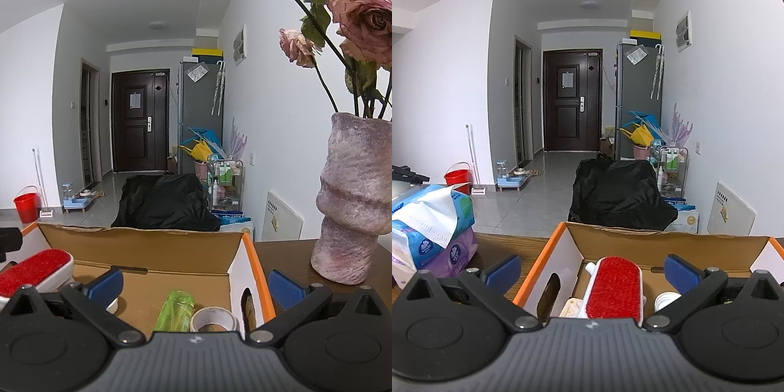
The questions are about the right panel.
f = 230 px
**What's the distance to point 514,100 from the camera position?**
10.1 feet

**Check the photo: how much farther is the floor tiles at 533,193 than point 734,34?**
5.8 feet

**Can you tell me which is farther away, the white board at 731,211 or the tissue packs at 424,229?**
the white board

